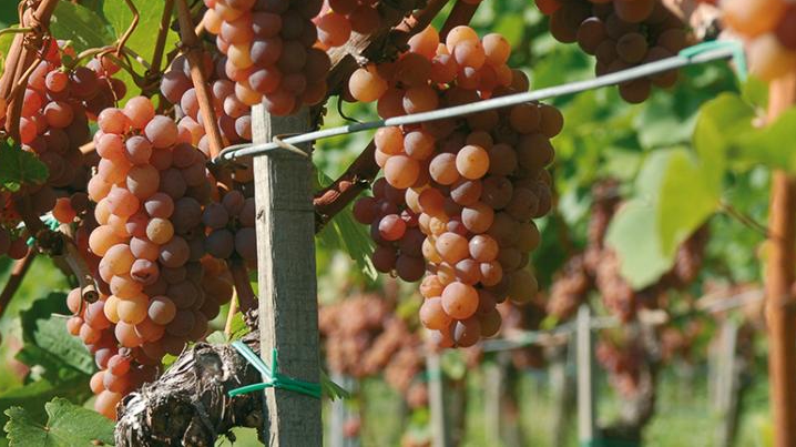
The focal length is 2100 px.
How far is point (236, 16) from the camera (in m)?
1.205
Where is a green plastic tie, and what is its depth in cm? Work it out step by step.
Location: (273, 376)
Endpoints: (234, 348), (319, 396)
Span in the image = √((319 - 234)² + (396 - 348)²) = 98 px
Physical span ≈ 6.0 cm
Distance from the camera = focal length × physical span / span in the image = 2100 × 6.0 / 98 = 128.6 cm
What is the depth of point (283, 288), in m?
1.299
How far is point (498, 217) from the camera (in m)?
1.273
